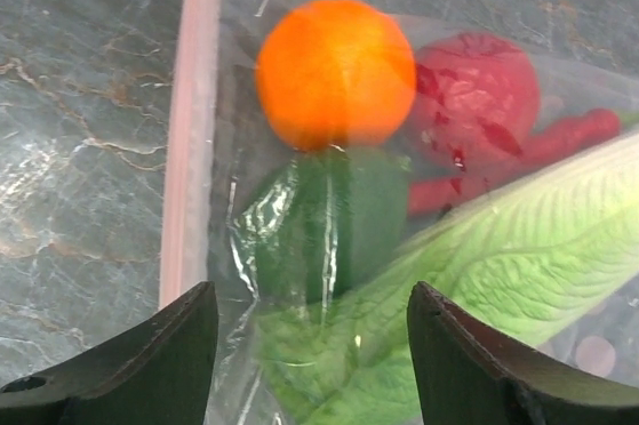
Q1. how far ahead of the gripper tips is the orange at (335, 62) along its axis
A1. 0.105 m

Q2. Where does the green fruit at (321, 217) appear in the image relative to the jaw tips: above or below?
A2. above

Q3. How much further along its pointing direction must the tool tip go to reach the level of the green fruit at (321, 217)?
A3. 0.058 m

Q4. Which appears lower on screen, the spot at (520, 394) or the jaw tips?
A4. the spot at (520, 394)

